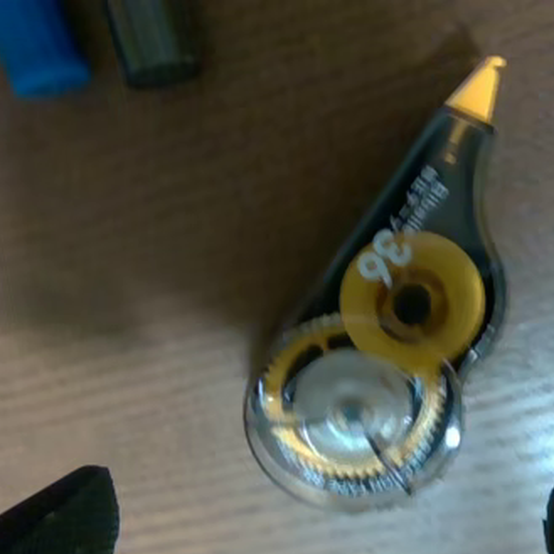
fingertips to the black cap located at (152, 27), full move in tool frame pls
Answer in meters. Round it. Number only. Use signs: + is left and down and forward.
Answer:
(+0.03, -0.07, +0.04)
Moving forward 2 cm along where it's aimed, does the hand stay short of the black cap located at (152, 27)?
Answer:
Yes
